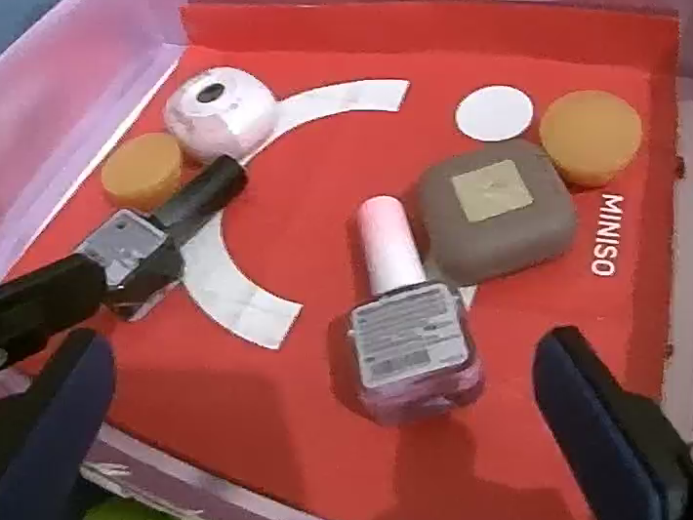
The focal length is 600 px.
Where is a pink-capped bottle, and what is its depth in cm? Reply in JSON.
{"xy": [415, 355], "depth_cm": 15.4}
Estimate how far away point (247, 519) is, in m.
0.133
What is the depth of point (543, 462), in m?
0.140
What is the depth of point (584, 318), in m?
0.168
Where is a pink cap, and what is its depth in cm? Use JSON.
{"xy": [393, 259], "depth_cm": 18.6}
